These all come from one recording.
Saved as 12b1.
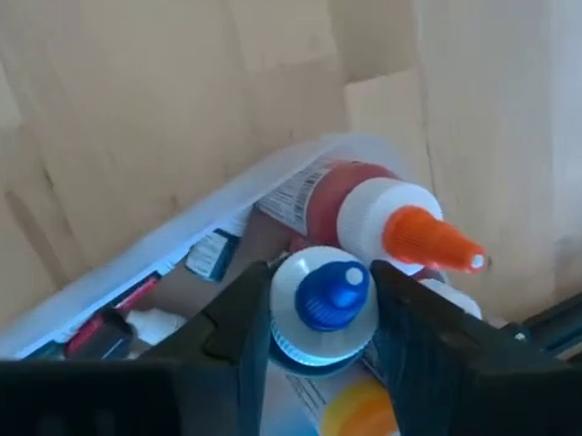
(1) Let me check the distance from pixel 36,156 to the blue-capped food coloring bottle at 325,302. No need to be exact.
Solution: approx 134 millimeters
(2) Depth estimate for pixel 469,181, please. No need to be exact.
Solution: Depth: 238 millimeters.
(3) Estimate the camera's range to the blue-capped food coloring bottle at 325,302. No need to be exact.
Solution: Looks like 87 millimeters.
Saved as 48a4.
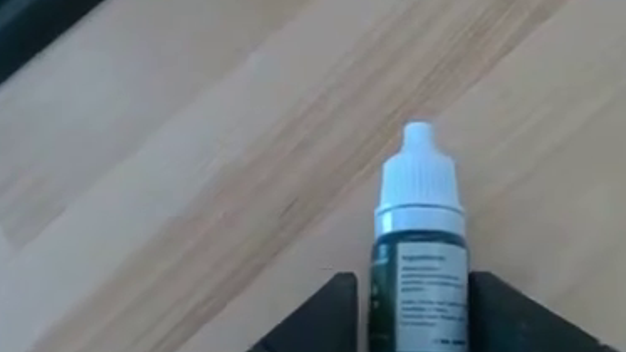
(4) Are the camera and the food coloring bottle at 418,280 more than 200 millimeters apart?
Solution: No
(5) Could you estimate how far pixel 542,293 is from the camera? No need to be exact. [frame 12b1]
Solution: The depth is 290 millimeters.
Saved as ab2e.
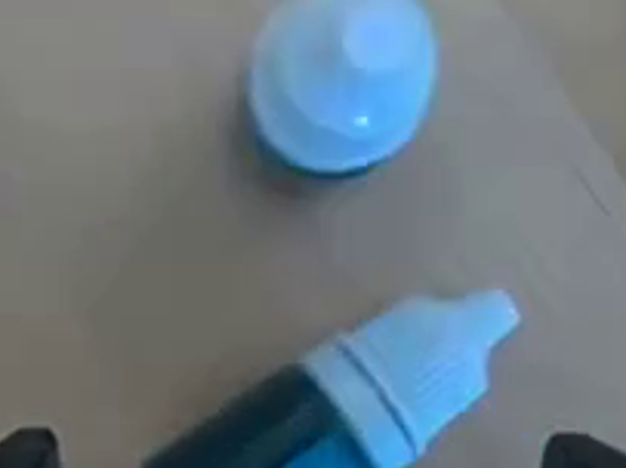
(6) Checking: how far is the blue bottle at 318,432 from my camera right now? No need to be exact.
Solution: The depth is 115 millimeters.
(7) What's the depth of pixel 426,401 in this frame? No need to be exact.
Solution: About 119 millimeters.
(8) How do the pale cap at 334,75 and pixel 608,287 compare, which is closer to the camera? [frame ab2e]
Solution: The pale cap at 334,75 is nearer.
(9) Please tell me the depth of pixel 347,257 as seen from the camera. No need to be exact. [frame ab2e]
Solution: 127 millimeters or so.
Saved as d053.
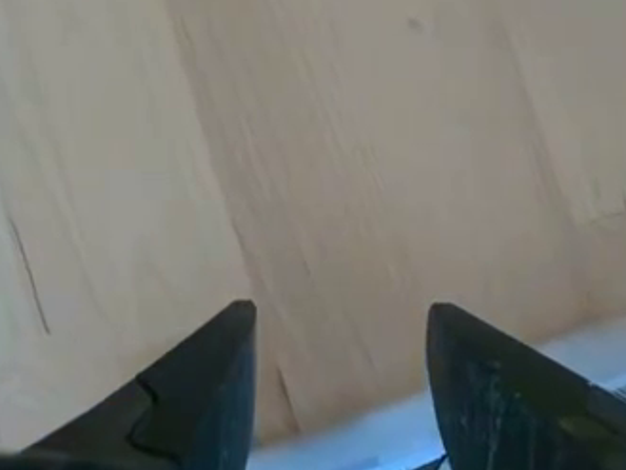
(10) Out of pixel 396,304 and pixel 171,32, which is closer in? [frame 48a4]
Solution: Should be pixel 396,304.
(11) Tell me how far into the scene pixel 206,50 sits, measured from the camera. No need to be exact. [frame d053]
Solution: The depth is 183 millimeters.
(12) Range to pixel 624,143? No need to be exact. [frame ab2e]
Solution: Somewhere near 133 millimeters.
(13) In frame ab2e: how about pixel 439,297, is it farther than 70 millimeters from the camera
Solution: Yes
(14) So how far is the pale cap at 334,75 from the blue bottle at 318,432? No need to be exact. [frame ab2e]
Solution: 40 millimeters or so.
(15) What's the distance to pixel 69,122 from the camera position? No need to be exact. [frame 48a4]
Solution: 139 millimeters, roughly.
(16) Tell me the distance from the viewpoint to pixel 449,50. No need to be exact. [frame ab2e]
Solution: 130 millimeters from the camera.
